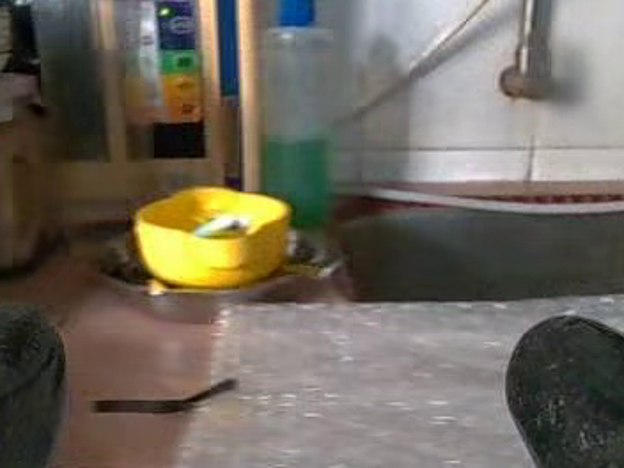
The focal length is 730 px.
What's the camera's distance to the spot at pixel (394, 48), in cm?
79.5 centimetres
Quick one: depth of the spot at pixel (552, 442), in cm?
9.0 centimetres
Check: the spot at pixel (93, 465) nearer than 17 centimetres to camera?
Nope
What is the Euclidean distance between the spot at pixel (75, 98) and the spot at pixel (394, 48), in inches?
14.6 inches
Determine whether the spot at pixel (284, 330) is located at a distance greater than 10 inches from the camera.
Yep
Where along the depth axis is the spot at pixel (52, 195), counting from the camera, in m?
0.570 metres
